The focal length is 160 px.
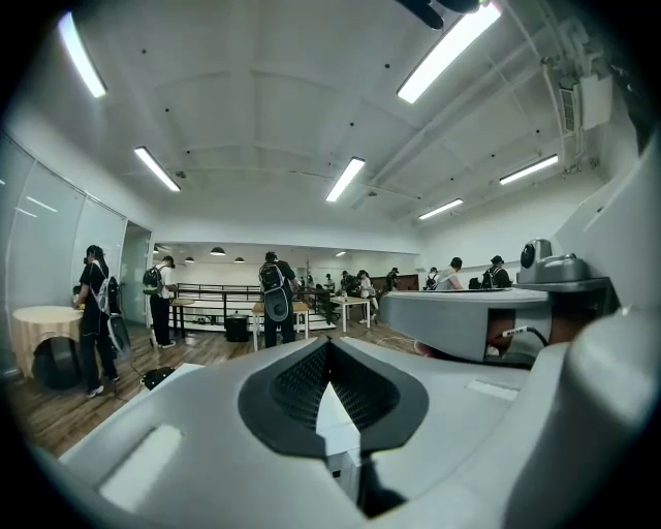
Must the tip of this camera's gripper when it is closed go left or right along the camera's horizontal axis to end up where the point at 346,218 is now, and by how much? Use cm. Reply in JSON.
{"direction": "right", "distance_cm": 50.5}

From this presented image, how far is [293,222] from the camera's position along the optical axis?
12.829ft

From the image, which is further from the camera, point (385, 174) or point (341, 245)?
point (341, 245)

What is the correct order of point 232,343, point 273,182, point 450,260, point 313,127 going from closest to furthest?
point 313,127 < point 232,343 < point 273,182 < point 450,260

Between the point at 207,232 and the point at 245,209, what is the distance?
1.102 meters

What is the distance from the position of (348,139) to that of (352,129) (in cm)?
22.7

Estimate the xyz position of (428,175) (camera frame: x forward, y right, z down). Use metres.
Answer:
(2.853, 2.197, -1.907)

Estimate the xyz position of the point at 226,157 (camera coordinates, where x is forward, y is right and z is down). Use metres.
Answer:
(2.502, -2.087, -2.121)

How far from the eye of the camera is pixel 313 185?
12.008 feet

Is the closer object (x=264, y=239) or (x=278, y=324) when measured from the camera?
(x=278, y=324)

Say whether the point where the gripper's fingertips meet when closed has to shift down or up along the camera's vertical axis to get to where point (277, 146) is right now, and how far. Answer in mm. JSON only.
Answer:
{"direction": "up", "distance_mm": 2213}

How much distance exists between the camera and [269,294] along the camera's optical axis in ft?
7.146

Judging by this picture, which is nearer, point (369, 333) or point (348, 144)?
point (348, 144)

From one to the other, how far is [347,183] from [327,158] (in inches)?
38.80

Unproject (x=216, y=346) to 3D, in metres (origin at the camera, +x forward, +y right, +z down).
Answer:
(2.347, -2.120, 1.619)

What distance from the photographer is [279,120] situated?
6.345 ft

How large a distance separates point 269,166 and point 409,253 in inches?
195.19

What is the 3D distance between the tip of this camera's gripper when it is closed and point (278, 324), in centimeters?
244.2

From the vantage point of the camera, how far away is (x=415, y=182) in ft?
10.379

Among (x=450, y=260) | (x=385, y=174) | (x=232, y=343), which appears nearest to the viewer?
(x=232, y=343)

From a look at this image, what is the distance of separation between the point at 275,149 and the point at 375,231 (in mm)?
3496

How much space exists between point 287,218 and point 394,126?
305.6 cm

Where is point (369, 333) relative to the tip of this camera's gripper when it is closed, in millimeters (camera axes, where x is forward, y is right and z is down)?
(3249, 927, 1621)

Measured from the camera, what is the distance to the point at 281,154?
2.668m

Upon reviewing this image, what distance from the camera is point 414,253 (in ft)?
16.760

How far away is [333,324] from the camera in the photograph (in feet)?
13.167

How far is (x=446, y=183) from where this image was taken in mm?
2952
